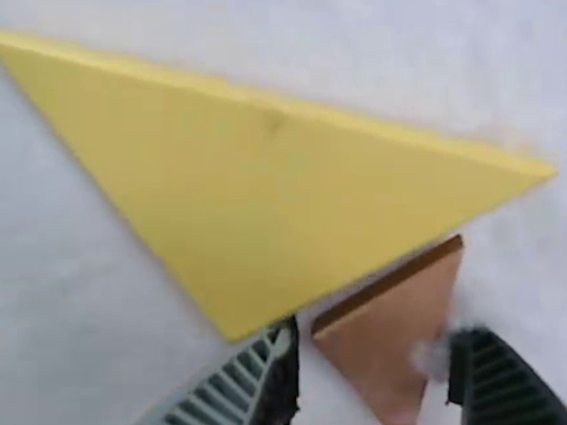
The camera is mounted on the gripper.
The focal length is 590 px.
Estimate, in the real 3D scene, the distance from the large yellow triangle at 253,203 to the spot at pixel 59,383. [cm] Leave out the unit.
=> 6.6
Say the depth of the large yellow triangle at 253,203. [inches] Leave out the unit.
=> 4.4
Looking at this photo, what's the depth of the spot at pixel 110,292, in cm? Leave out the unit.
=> 12.7
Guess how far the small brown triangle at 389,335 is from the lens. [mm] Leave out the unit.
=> 120
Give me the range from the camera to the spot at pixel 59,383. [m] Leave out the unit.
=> 0.137
